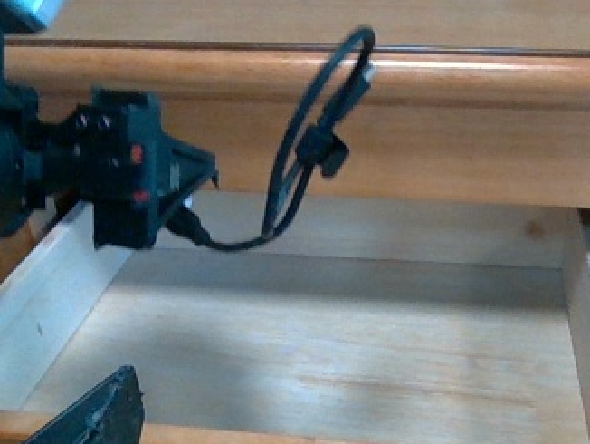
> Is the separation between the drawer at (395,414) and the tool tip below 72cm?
yes
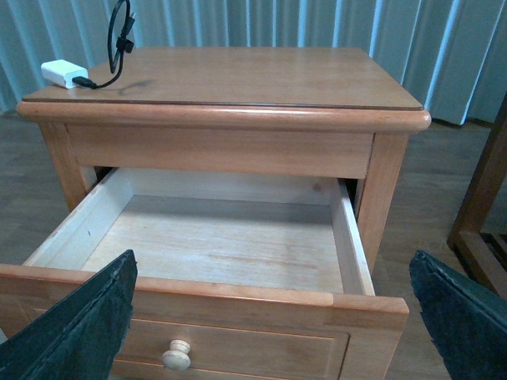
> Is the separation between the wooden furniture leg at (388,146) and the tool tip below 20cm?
no
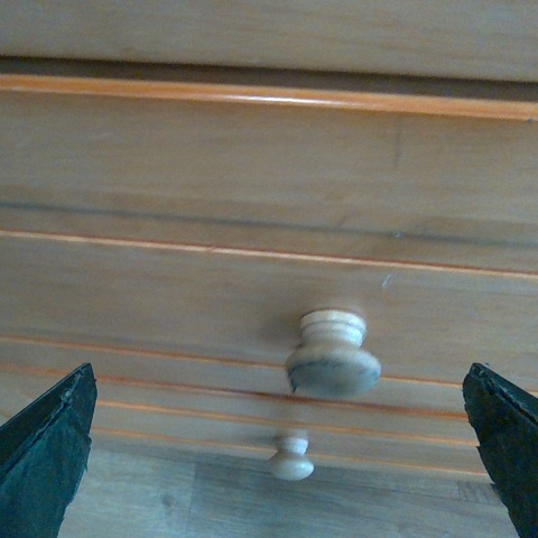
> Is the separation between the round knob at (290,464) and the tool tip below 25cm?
yes
